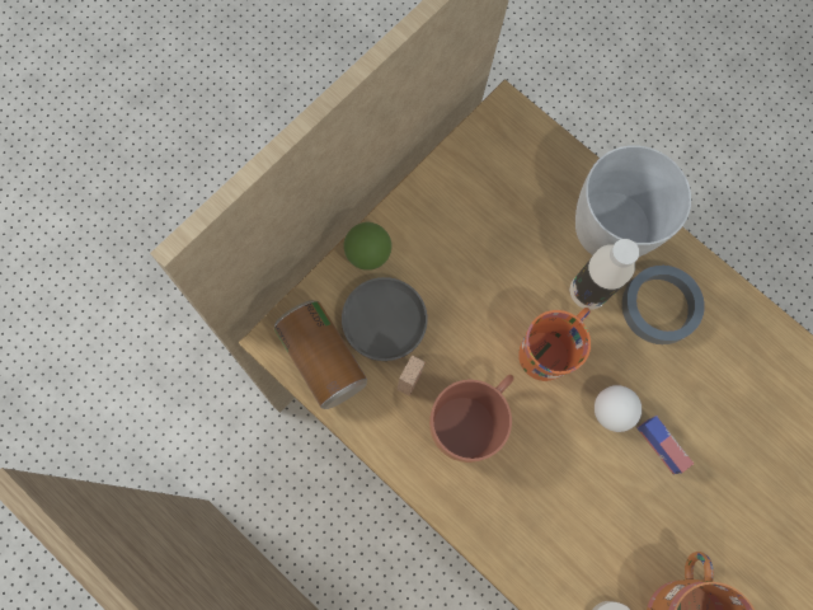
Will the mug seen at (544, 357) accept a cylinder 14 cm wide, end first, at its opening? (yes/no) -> No.
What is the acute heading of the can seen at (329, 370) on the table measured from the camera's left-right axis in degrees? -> Approx. 58 degrees.
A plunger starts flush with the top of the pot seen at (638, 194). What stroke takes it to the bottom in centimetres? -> Approx. 11 cm.
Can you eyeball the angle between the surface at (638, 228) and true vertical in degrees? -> Approx. 90 degrees.
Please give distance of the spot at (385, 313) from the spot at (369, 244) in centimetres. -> Approx. 9 cm.
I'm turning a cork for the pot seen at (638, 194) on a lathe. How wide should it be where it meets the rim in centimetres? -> Approx. 12 cm.
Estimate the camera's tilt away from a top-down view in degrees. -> Approx. 15 degrees.
